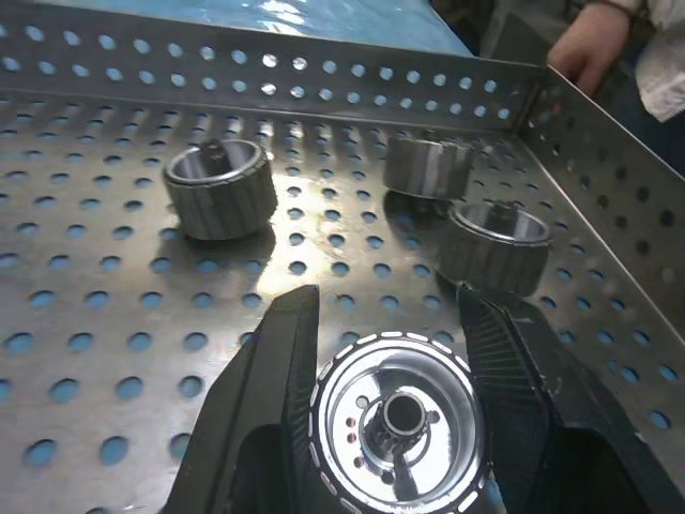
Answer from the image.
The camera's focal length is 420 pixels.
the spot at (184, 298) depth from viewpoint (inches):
5.3
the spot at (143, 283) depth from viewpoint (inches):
5.3
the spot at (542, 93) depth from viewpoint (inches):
9.2
